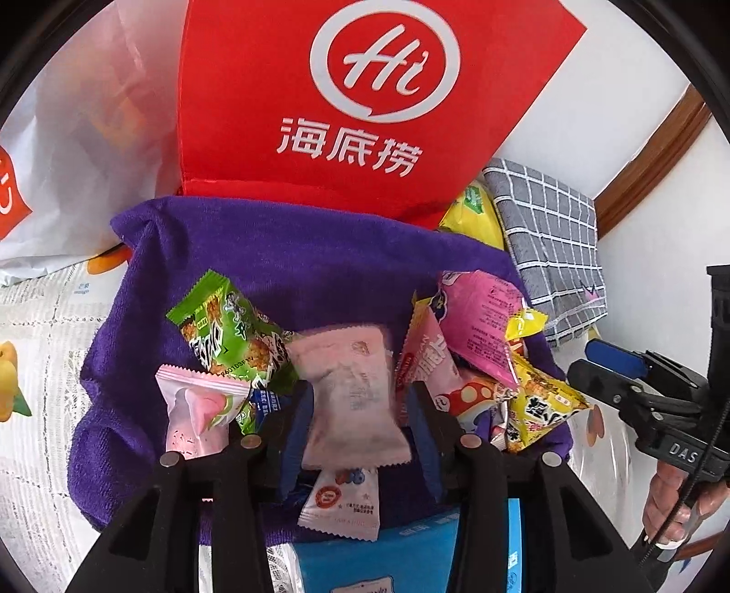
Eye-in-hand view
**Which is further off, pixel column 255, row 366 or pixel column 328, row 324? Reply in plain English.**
Pixel column 328, row 324 lies farther out.

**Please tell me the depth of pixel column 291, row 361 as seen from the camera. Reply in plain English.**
Roughly 14.5 cm from the viewpoint.

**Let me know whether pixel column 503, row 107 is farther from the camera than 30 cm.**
no

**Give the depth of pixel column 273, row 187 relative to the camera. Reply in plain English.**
Around 17.7 cm.

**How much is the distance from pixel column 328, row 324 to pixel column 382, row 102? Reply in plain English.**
Somewhere around 14.9 cm.

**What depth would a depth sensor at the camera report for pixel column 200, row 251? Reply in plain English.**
Depth: 17.4 cm.

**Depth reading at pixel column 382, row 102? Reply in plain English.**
Around 12.9 cm.

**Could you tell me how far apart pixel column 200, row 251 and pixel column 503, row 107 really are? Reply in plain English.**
23.6 cm

